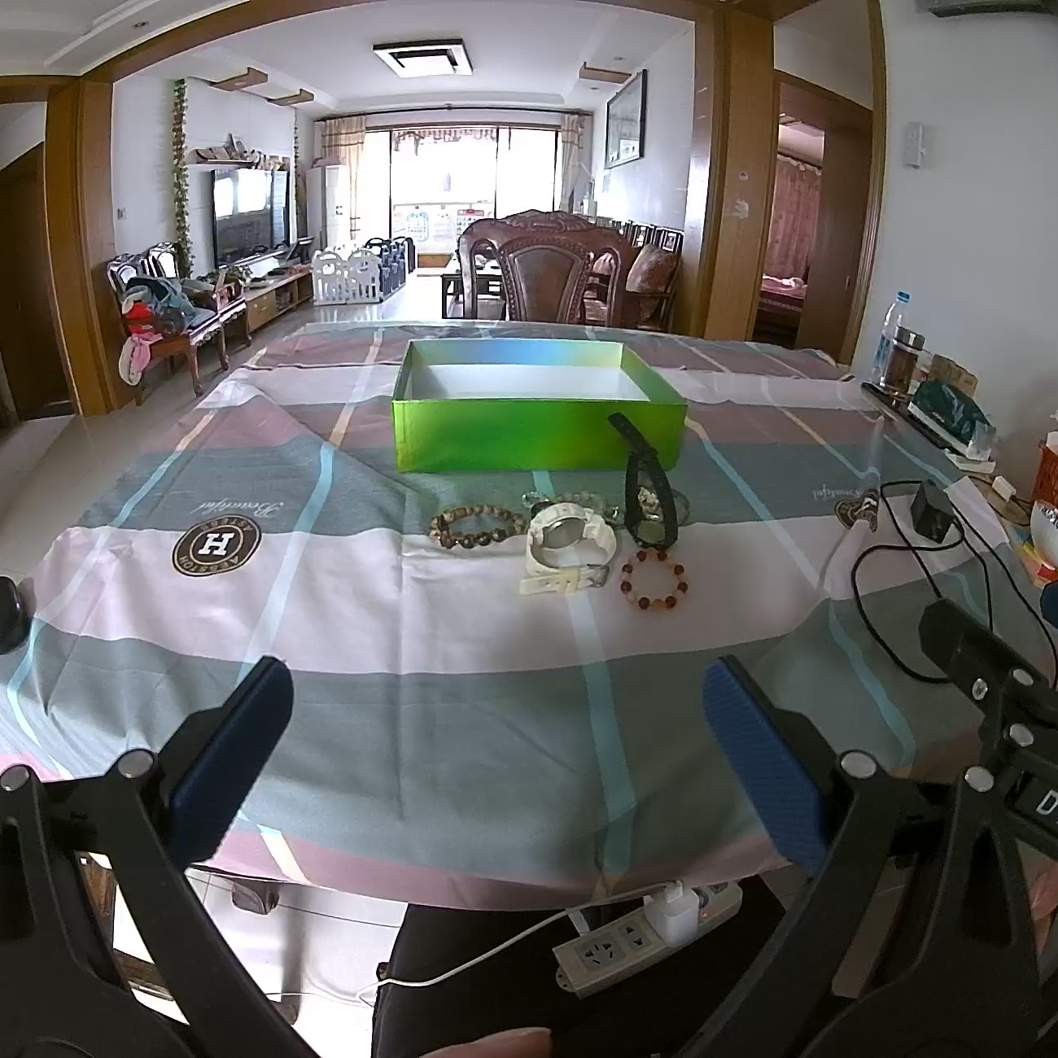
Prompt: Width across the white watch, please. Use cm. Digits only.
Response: 6.5

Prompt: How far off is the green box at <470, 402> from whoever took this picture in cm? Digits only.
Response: 42.4

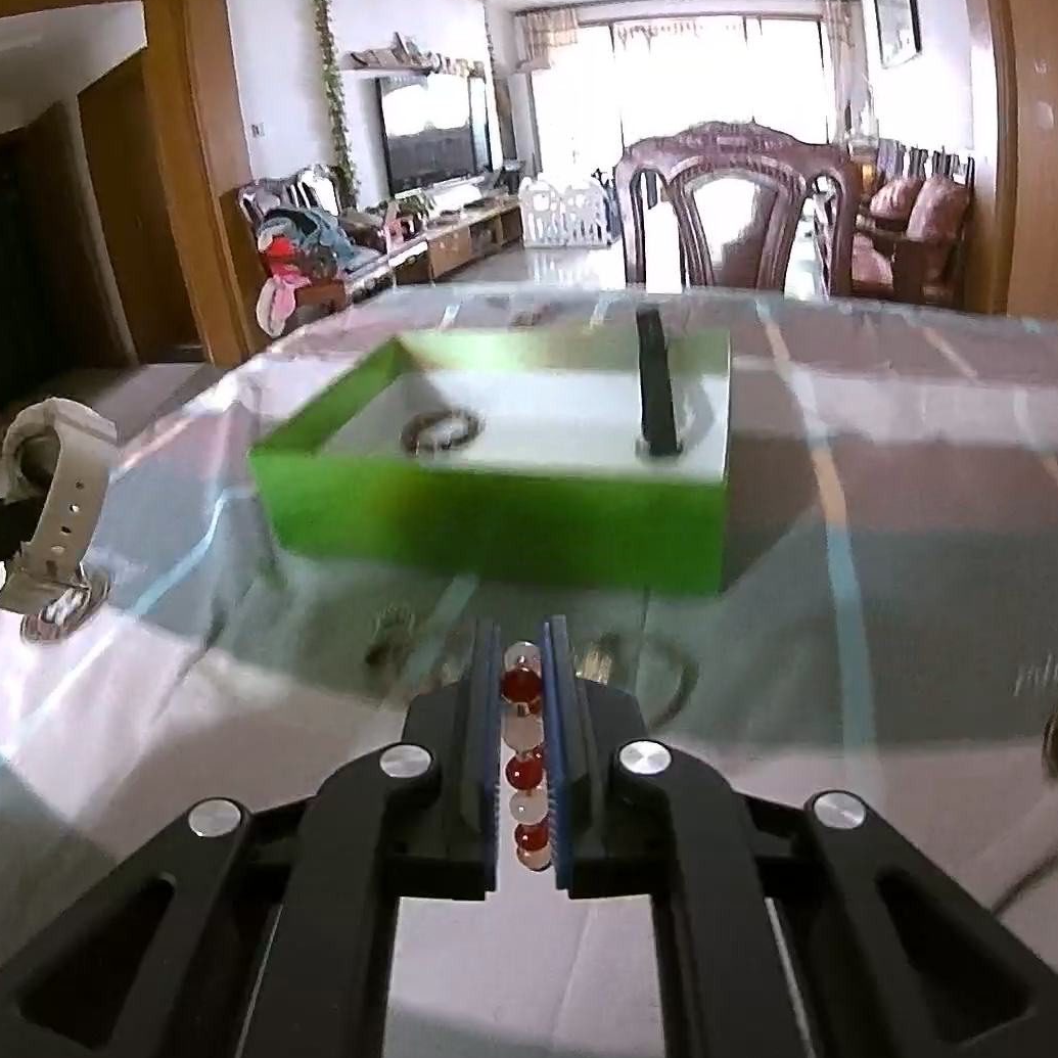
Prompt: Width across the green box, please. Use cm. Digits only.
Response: 30.3

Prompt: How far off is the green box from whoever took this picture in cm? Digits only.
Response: 29.9

